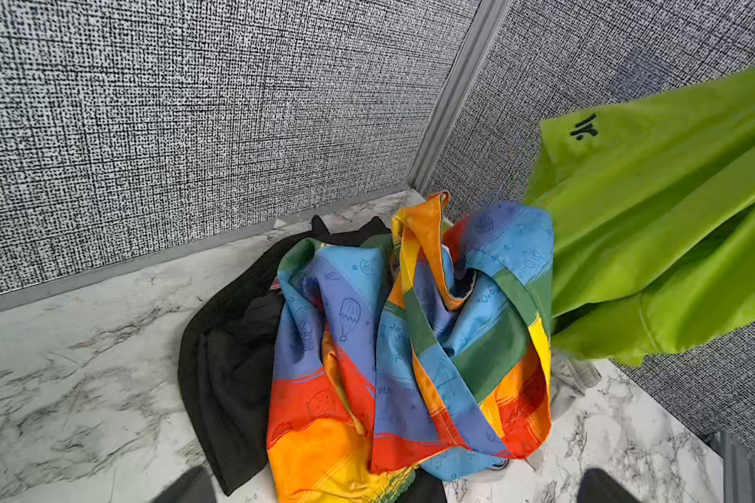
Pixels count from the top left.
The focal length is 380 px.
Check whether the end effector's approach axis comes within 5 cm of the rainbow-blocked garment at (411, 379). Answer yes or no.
no
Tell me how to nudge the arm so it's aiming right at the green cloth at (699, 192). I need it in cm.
right 22.6 cm, then up 1.1 cm
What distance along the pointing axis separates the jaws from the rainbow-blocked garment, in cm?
roughly 16.2 cm
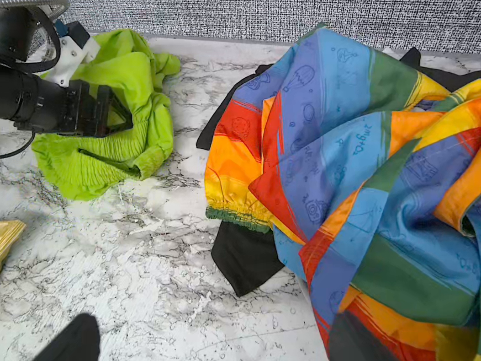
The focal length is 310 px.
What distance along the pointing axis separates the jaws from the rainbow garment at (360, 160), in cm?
roughly 17.6 cm
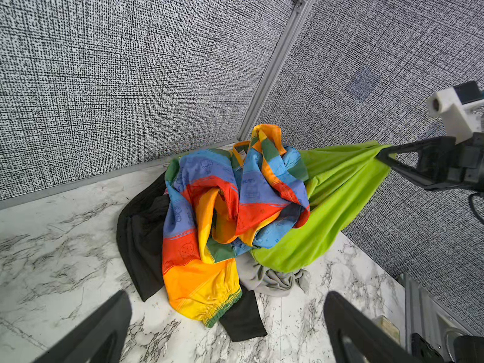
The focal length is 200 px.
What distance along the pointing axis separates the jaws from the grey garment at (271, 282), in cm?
roughly 23.7 cm
